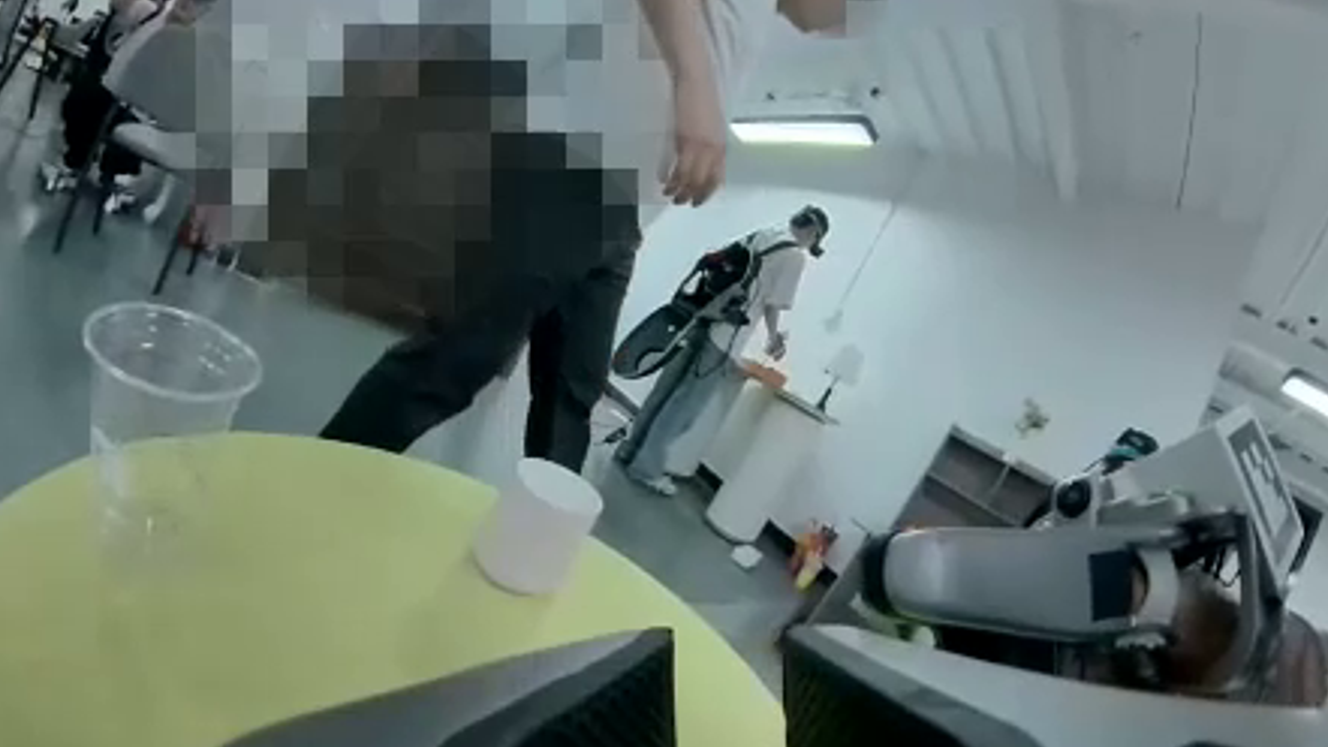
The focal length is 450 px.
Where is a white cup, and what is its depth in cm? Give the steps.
Location: (528, 543)
Endpoints: (495, 508), (578, 550)
Size in pixels = sqrt((578 - 495)^2 + (550 - 508)^2) = 93 px
Actual size: about 7.6 cm
Distance = focal length * actual size / size in pixels = 450 * 7.6 / 93 = 36.8 cm
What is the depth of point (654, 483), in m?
2.311
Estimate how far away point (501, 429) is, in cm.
193.9
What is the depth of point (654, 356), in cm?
215.9
